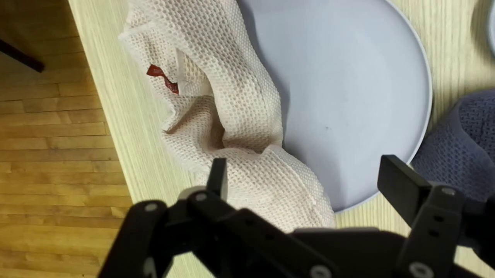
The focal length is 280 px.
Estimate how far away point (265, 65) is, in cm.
30.6
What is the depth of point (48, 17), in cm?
111.7
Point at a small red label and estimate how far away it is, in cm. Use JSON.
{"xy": [155, 71], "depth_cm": 27.9}
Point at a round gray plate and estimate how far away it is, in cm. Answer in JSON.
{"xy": [355, 85], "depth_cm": 29.4}
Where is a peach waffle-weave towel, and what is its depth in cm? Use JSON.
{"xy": [251, 92], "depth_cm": 28.3}
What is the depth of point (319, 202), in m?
0.29
